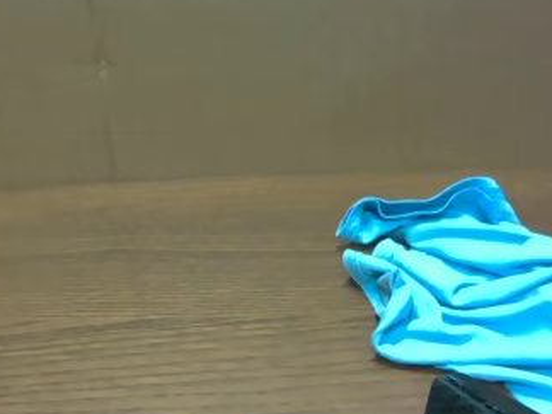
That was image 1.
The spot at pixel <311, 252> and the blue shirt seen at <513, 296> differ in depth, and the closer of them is the blue shirt seen at <513, 296>.
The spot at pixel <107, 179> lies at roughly six hundred twenty millimetres from the camera.
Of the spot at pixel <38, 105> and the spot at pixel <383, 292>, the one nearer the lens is the spot at pixel <383, 292>.
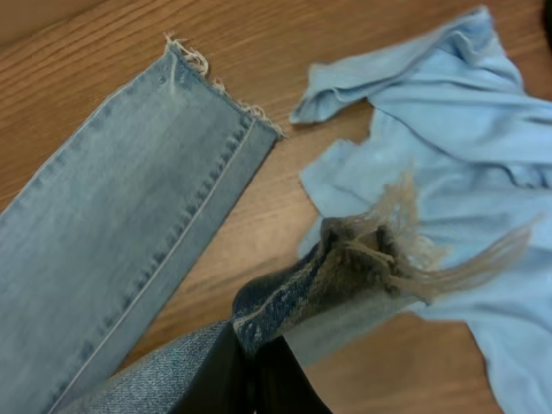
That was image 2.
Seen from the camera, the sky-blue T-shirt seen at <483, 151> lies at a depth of two hundred forty-nine millimetres.
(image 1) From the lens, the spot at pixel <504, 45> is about six hundred three millimetres away.
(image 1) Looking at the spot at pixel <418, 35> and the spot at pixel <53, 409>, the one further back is the spot at pixel <418, 35>.
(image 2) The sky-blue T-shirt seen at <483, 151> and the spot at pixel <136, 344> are two hundred eighty-eight millimetres apart.
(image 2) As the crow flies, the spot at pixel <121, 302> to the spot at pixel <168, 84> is one hundred eighty-two millimetres.
